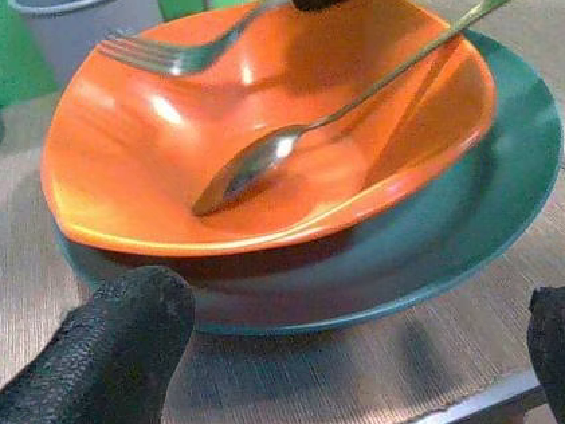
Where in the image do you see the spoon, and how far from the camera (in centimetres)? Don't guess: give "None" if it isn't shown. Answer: (x=322, y=120), 26cm
